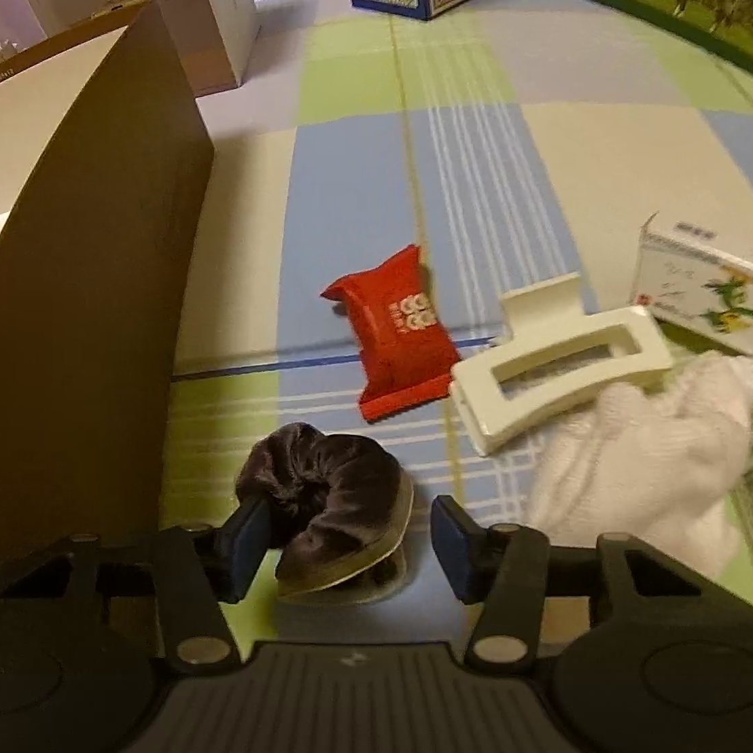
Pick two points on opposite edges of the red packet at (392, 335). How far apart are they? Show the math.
True size ≈ 5.8 cm
Endpoints: (368, 270), (418, 406)
Size in the image = sqrt((418 - 368)^2 + (406 - 270)^2) = 145 px
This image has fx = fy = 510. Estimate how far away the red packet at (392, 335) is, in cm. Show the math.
Depth = focal length * true size / size in the image = 510 * 5.8 / 145 = 20.4 cm
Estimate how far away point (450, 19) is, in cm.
34.8
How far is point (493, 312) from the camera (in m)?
0.212
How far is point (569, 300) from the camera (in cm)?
17.9
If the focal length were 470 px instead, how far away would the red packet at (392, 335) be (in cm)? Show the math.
Depth = focal length * true size / size in the image = 470 * 5.8 / 145 = 18.8 cm
